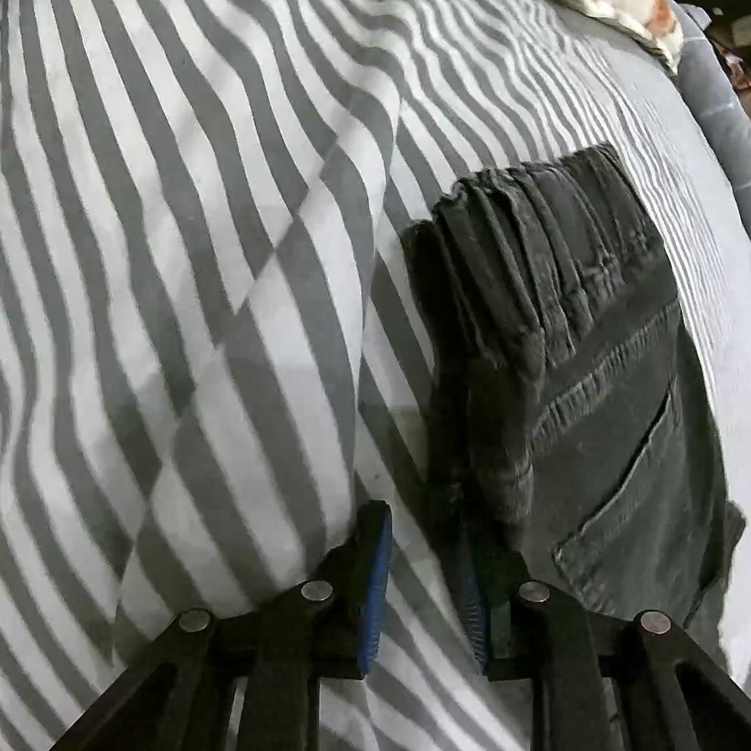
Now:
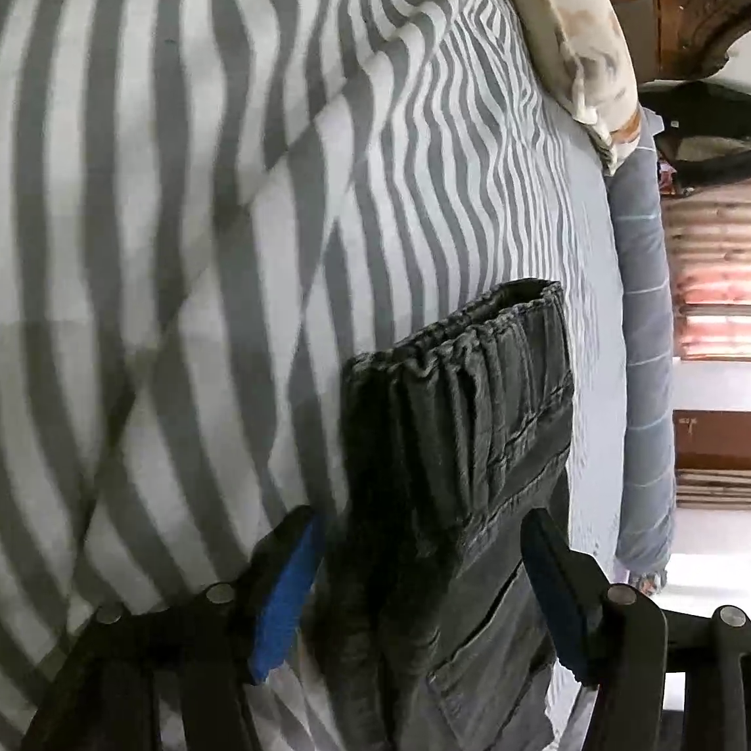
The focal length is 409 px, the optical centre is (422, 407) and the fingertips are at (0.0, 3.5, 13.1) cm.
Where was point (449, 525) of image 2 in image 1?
[511, 334]
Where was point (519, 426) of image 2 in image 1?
[596, 263]
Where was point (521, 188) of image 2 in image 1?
[555, 83]
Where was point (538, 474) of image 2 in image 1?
[643, 324]
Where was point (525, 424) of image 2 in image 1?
[604, 262]
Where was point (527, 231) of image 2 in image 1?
[578, 119]
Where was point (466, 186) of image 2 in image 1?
[492, 88]
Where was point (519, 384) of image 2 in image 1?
[580, 221]
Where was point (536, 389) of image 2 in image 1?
[607, 232]
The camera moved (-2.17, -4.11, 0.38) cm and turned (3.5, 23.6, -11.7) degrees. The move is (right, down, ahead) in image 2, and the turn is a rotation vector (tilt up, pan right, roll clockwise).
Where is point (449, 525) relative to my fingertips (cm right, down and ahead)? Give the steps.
Match in image 1: (511, 334)
Lens distortion: small
Without the rotation = (511, 334) rotated by (-3.5, -23.6, 11.7) degrees = (351, 362)
Disparity in y = 362 - 525 = -163 px
Pixels from centre = 362 - 407 = -45 px
Depth = (focal length · move down - pixels from centre · move ahead) / disparity = (409 · (-4.11) - (-45) · 0.38) / (-163) = (-1680.99 - (-17.1)) / (-163) = -1663.89 / (-163) = 10.2 cm
Right of the camera = (x - centre x) · depth / focal length = (449 - 422) · 10.2 / 409 = 0.7 cm
Down from the camera = (y - centre y) · depth / focal length = (525 - 407) · 10.2 / 409 = 2.9 cm
From the fingertips = (right, down, depth) - fingertips = (0.7, 2.9, 10.2) - (0.0, 3.5, 13.1) = (0.7, -0.6, -2.9) cm
Between the fingers? maybe
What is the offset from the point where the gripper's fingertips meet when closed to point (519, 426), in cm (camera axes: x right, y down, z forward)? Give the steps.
Match in image 1: (596, 263)
Lens distortion: too large to triangulate
Estimated depth ≈ 13.9 cm
Right of the camera = (x - centre x) · depth / focal length = (519 - 422) · 13.9 / 409 = 3.3 cm
Down from the camera = (y - centre y) · depth / focal length = (426 - 407) · 13.9 / 409 = 0.6 cm
From the fingertips = (right, down, depth) - fingertips = (3.3, 0.6, 13.9) - (0.0, 3.5, 13.1) = (3.3, -2.9, 0.8) cm
Between the fingers? no
